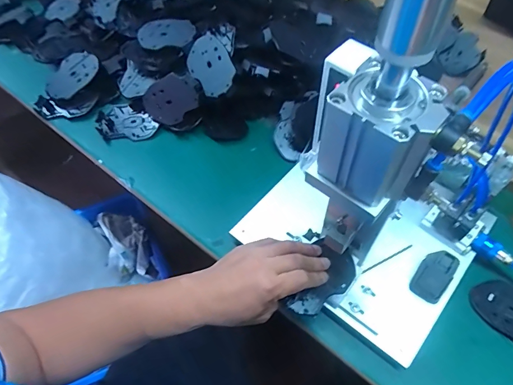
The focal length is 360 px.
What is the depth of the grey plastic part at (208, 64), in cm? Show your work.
Opposite edges: (194, 41), (229, 88)
Actual size: about 9.9 cm
Apparent size = sqrt((229 - 194)^2 + (88 - 41)^2) = 59 px
Depth = focal length * actual size / apparent size = 360 * 9.9 / 59 = 60.4 cm
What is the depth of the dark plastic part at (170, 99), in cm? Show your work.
Opposite edges: (150, 116), (190, 82)
Actual size: about 9.1 cm
Apparent size = sqrt((190 - 150)^2 + (116 - 82)^2) = 52 px
Depth = focal length * actual size / apparent size = 360 * 9.1 / 52 = 63.0 cm
